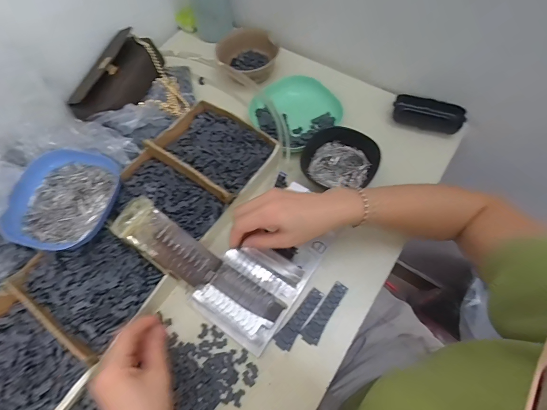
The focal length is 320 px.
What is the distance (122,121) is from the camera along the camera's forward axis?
0.500 metres

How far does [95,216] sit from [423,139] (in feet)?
1.649

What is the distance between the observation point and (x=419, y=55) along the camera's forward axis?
0.386 metres

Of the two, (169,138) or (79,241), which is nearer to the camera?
(79,241)

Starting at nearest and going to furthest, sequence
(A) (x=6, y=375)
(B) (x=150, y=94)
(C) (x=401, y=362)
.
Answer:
1. (A) (x=6, y=375)
2. (C) (x=401, y=362)
3. (B) (x=150, y=94)

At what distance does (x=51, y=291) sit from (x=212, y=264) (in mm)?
203

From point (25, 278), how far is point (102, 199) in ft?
0.440

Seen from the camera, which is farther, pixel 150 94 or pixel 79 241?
pixel 150 94

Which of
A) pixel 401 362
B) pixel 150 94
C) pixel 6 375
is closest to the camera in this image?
pixel 6 375

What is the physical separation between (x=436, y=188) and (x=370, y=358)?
12.15 inches

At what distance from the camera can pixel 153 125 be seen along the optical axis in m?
0.521

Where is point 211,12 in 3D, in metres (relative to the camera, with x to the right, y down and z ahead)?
(-0.111, -0.347, 0.568)

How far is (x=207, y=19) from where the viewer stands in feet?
1.913

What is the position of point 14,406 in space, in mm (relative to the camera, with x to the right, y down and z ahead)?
(-291, 226, 354)

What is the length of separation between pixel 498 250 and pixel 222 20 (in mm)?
572

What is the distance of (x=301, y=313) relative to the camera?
408 mm

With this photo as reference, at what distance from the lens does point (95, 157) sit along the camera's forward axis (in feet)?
1.508

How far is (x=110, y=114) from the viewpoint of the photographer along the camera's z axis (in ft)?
1.611

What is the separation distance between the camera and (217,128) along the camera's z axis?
507 mm

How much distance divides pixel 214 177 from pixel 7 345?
13.13 inches

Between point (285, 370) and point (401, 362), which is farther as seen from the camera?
point (401, 362)

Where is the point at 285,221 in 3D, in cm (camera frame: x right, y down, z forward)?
(1.3, 1.7, 33.6)

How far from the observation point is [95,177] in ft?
1.477
